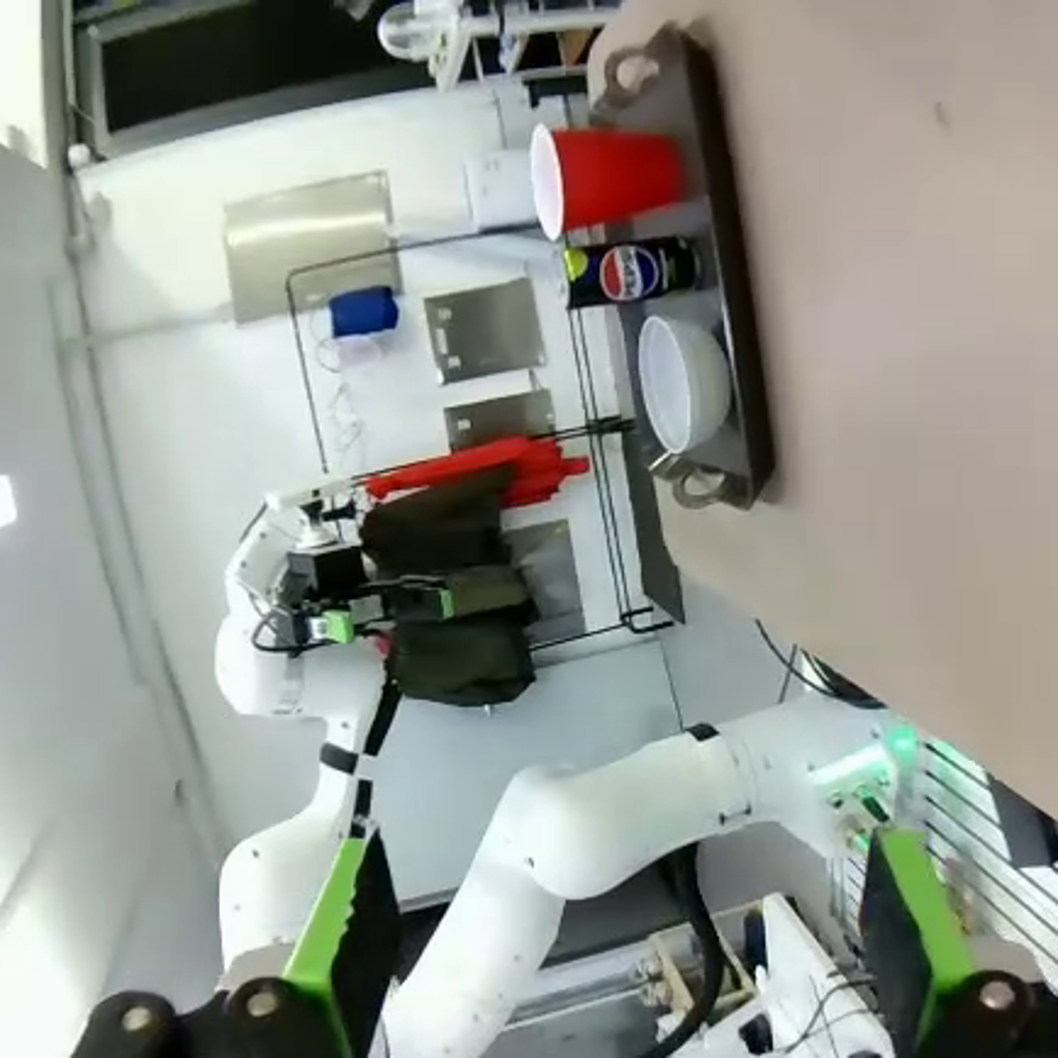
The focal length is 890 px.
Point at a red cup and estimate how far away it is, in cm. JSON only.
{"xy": [596, 176], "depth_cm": 64.9}
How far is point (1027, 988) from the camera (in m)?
0.098
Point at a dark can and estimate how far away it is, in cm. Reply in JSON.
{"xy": [608, 274], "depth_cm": 66.3}
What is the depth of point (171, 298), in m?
3.242
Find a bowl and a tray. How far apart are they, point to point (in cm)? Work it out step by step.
Bowl: at (683, 366), depth ≈ 64.9 cm
Tray: at (678, 103), depth ≈ 61.7 cm
Gap in the image plane ≈ 21.4 cm
Depth gap = 64.9 - 61.7 = 3.2 cm
Distance = √(gap in the image plane² + depth gap²) = √(21.4² + 3.2²) = 21.6 cm
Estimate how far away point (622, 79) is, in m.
0.674
